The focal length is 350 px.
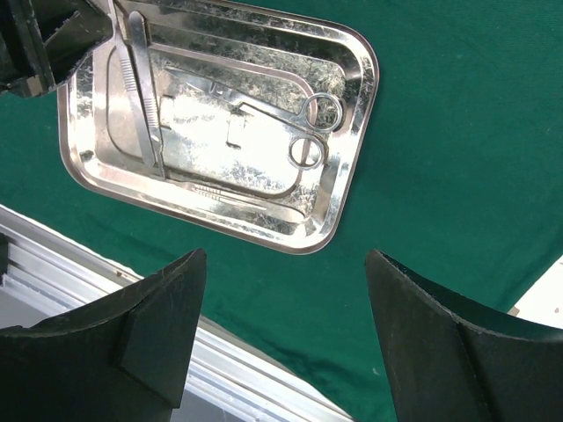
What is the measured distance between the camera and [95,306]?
0.086 meters

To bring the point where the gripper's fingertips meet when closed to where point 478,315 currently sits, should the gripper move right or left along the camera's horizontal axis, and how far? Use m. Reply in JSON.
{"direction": "right", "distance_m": 0.045}

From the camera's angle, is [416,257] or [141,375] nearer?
[141,375]

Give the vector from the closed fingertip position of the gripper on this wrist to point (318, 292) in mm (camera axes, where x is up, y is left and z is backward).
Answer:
(-46, -27, -142)

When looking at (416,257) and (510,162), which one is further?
(416,257)

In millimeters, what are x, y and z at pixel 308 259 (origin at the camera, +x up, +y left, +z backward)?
(-35, -16, -284)

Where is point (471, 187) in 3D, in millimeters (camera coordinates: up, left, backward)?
(20, -124, -233)

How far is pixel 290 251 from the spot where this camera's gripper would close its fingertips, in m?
0.130

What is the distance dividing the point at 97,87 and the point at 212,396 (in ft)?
1.060

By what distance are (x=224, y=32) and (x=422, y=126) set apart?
0.493 feet

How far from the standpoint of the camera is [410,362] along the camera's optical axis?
9.6 centimetres

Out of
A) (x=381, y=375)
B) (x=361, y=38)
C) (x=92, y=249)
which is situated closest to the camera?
(x=361, y=38)

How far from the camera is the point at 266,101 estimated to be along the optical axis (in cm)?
24.9

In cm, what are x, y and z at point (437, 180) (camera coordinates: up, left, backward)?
(2.5, -10.2, -23.7)

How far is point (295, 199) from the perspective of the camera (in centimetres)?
26.8

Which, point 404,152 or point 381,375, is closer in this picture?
point 404,152

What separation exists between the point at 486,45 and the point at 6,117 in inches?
15.29

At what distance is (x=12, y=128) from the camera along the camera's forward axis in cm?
31.3

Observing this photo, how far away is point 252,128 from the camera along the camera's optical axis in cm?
25.8

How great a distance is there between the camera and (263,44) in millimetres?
236

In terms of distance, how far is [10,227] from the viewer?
36.7cm

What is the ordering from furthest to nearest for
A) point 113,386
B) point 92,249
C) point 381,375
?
point 92,249 → point 381,375 → point 113,386

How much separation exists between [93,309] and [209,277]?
0.232 m

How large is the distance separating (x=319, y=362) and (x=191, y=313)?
219mm

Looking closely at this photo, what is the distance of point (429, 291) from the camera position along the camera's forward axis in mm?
95

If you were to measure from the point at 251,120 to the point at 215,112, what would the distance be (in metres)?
0.028

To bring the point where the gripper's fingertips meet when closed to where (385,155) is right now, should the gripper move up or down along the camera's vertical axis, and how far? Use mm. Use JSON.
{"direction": "up", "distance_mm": 61}
